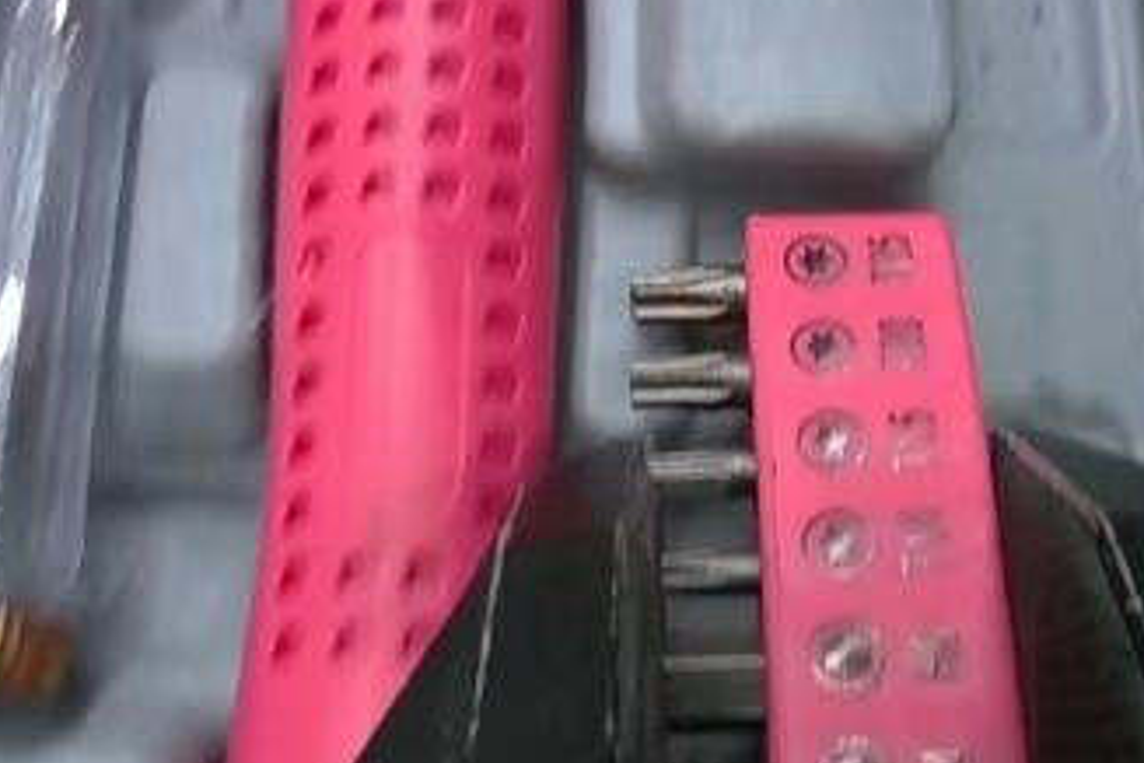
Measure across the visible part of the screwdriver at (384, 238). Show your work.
Actual span ≈ 2.1 cm
Endpoints: (276, 230), (559, 253)
Apparent span = √((559 − 276)² + (253 − 230)²) = 284 px
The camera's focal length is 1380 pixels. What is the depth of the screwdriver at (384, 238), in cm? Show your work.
Depth = focal length × actual span / apparent span = 1380 × 2.1 / 284 = 10.2 cm
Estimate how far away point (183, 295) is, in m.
0.105
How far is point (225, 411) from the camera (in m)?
0.103
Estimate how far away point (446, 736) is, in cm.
6.6
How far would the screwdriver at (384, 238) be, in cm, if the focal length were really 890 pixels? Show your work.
Depth = focal length × actual span / apparent span = 890 × 2.1 / 284 = 6.6 cm
